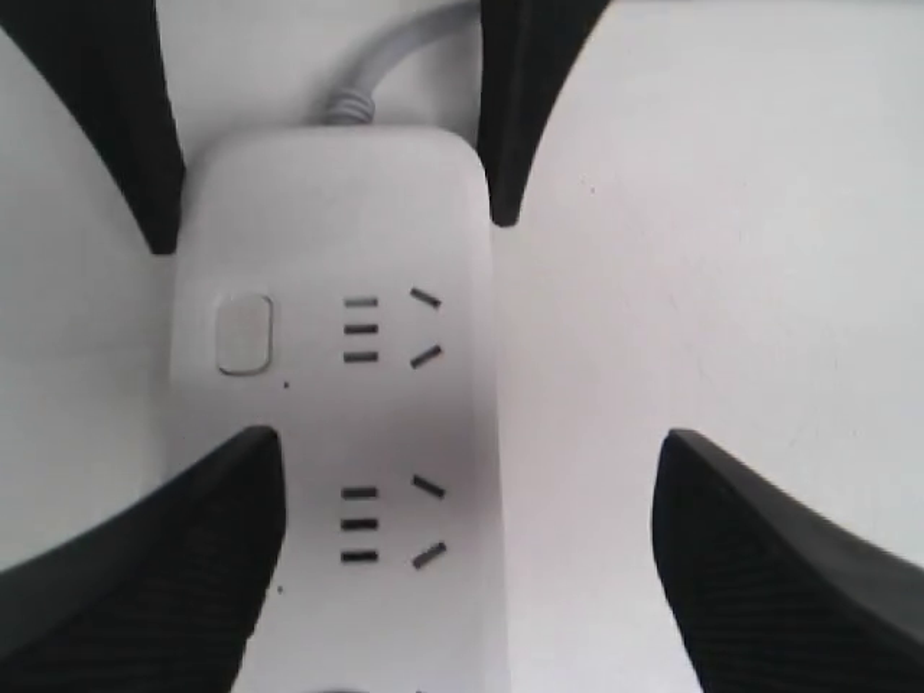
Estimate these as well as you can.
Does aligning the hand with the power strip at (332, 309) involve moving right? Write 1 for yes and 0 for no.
0

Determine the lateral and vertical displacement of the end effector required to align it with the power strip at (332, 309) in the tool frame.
2.9 centimeters left, 2.0 centimeters up

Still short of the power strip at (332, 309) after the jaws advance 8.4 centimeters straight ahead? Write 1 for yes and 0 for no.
0

